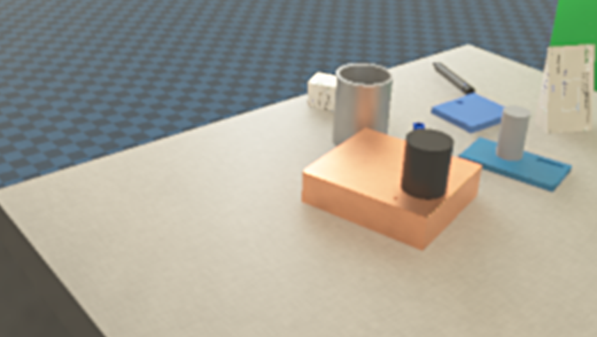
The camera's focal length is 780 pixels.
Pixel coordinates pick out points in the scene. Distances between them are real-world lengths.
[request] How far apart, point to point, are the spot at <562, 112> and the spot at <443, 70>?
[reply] 22 cm
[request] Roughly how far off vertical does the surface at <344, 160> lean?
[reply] 90 degrees
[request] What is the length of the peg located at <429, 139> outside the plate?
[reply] 6 cm
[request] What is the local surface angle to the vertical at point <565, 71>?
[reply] 18 degrees
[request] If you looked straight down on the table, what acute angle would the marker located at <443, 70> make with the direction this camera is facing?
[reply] 20 degrees
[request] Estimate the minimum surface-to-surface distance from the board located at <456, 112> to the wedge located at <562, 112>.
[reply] 3 cm
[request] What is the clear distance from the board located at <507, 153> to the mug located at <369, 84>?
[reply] 10 cm
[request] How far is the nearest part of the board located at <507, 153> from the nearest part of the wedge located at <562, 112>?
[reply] 9 cm
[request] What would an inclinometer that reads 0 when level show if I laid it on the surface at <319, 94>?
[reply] 89 degrees
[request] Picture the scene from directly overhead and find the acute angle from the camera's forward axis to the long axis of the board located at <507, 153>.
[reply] 56 degrees
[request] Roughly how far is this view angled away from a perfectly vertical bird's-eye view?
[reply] 60 degrees
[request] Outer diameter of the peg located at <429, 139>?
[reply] 5 cm
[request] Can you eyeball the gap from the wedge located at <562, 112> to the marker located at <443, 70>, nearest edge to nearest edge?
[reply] 11 cm
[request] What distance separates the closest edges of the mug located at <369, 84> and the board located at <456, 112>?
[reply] 11 cm
